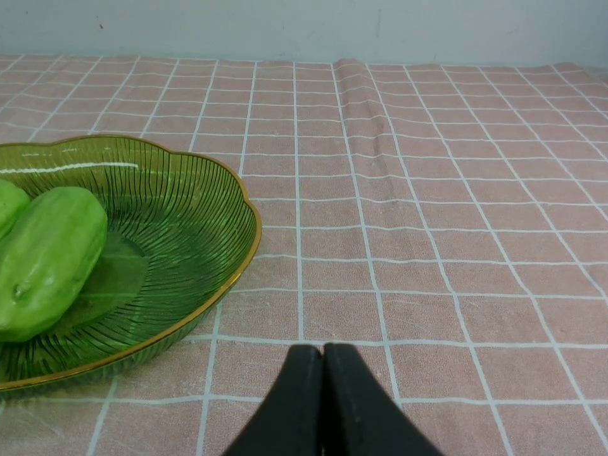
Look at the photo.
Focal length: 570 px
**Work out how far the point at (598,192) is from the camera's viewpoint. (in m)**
0.479 m

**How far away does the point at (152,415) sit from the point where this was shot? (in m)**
0.276 m

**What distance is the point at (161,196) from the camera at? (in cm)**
42.5 cm

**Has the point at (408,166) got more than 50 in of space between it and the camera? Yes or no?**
no

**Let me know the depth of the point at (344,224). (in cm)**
42.4 cm

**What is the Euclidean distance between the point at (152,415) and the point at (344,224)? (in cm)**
20.3 cm

